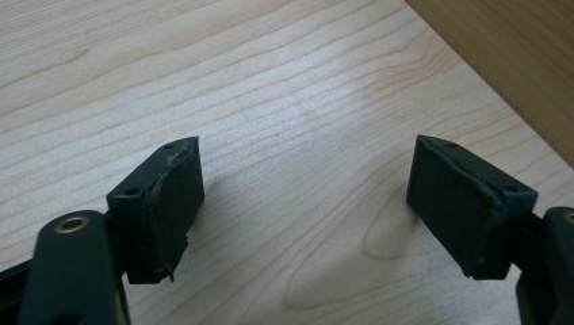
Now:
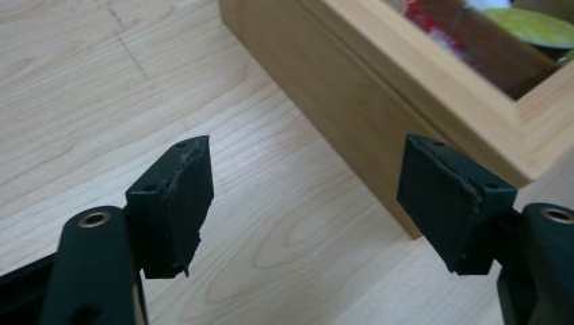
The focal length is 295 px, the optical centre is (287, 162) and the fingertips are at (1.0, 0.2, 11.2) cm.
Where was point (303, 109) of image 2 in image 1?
[431, 21]
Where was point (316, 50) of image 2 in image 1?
out of view
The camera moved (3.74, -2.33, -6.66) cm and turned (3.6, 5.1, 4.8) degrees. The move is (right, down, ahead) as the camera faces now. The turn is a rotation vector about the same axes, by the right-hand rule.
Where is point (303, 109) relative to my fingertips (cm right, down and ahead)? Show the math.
In image 1: (431, 21)
Lens distortion: small
Without the rotation = (431, 21) rotated by (-3.6, -5.1, -4.8) degrees = (386, 38)
Shift in x = 386 - 303 = 83 px
Pixels from centre = 386 - 287 = 99 px
Depth = (focal length * move right - pixels from centre * move ahead) / shift = (295 * 3.74 - 99 * (-6.66)) / 83 = (1103.3 - (-659.34)) / 83 = 1762.64 / 83 = 21.2 cm
Right of the camera = (x - centre x) * depth / focal length = (303 - 287) * 21.2 / 295 = 1.1 cm
Down from the camera = (y - centre y) * depth / focal length = (109 - 162) * 21.2 / 295 = -3.8 cm
Offset = (right, down, depth) - fingertips = (1.1, -3.8, 21.2) - (1.0, 0.2, 11.2) = (0.1, -4.0, 10.0) cm
Between the fingers? no
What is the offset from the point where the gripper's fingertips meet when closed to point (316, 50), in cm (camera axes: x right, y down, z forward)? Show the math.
In image 1: out of view, so can't triangulate
Estimated depth ~ 15.9 cm
Right of the camera = (x - centre x) * depth / focal length = (316 - 287) * 15.9 / 295 = 1.6 cm
Down from the camera = (y - centre y) * depth / focal length = (50 - 162) * 15.9 / 295 = -6.0 cm
Offset = (right, down, depth) - fingertips = (1.6, -6.0, 15.9) - (1.0, 0.2, 11.2) = (0.6, -6.2, 4.7) cm
Between the fingers? no
